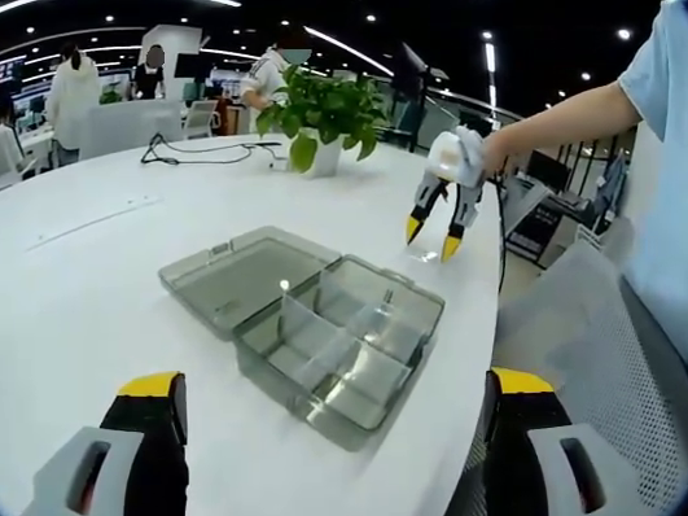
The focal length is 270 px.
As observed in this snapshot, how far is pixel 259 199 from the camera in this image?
49.7 centimetres

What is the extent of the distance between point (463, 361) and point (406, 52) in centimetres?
219.4

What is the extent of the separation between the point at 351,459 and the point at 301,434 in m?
0.039

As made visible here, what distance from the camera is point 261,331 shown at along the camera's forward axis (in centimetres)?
20.2

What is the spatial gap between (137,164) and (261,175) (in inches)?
15.48

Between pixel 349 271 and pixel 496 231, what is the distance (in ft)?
1.827

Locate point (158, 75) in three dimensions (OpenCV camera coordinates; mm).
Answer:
(-2442, -2434, 2395)

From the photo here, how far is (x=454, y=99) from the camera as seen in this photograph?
440.6 cm

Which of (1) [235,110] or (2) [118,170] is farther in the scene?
(1) [235,110]

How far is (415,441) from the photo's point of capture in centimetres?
16.7

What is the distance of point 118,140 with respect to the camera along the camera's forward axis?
2.329 feet

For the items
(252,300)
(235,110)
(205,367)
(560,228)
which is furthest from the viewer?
(235,110)

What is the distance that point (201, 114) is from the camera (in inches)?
88.38

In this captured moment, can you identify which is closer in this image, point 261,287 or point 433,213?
point 261,287

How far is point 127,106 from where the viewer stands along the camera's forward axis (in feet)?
2.287

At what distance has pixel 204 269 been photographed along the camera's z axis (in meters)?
0.248

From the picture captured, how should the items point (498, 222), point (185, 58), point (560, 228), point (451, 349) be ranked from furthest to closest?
point (185, 58) → point (560, 228) → point (498, 222) → point (451, 349)

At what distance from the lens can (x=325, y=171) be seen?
27.78 inches

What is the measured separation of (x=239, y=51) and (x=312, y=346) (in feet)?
18.974

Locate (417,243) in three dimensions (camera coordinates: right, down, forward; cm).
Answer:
(13.0, -2.6, 47.0)

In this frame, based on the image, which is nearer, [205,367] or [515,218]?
[205,367]

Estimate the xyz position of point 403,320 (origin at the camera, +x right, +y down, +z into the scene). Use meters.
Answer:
(0.062, 0.065, 0.275)

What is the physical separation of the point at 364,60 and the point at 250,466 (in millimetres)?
5702
